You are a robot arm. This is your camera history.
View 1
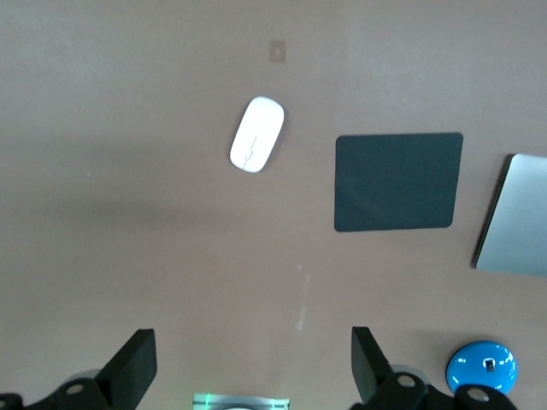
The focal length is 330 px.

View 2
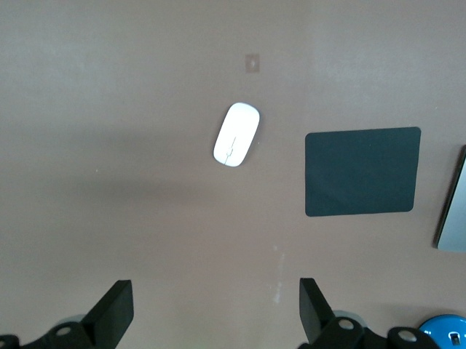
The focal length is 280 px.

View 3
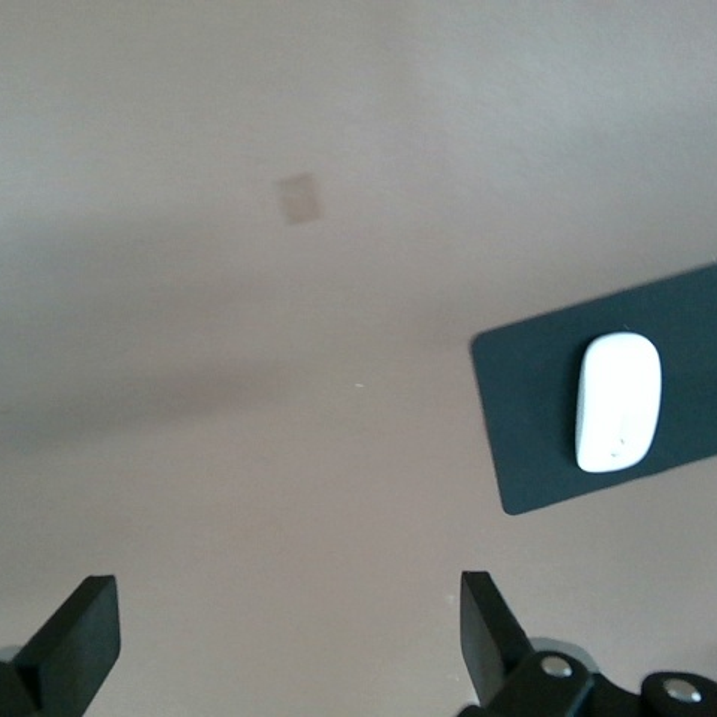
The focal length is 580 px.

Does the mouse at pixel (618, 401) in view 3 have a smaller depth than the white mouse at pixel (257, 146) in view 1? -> Yes.
